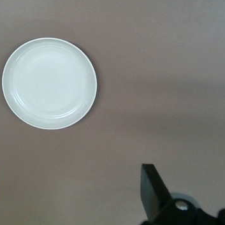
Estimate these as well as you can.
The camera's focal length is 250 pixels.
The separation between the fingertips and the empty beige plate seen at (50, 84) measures 38.2 cm.
